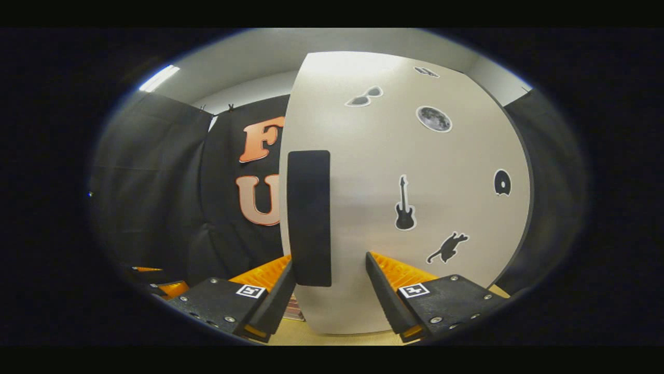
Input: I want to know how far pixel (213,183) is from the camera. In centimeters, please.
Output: Roughly 68.2 centimeters from the viewpoint.
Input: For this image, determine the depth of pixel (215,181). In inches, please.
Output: Around 27.0 inches.
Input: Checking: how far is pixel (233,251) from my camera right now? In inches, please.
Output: 31.2 inches.
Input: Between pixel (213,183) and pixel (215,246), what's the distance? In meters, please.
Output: About 0.468 meters.
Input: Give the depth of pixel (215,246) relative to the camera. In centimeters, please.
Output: Its depth is about 74.7 centimeters.
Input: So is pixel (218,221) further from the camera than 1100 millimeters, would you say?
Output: No
